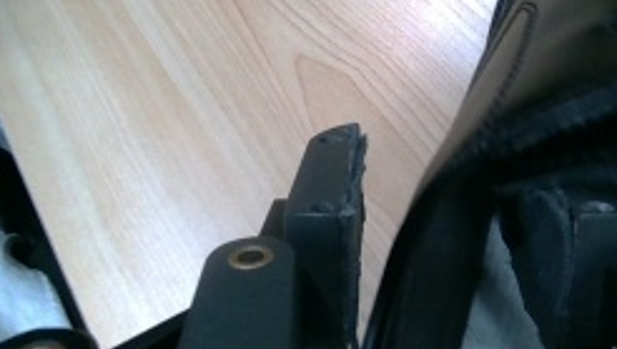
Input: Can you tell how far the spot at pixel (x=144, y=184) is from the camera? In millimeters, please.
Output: 231 mm
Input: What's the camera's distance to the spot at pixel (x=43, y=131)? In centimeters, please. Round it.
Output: 26 cm
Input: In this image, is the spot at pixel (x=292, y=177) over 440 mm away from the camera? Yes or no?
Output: no
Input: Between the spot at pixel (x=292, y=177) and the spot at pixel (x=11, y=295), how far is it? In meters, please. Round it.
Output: 0.17 m
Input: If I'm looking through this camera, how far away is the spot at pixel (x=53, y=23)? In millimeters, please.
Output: 280 mm
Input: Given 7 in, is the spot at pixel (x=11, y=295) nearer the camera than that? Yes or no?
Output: no
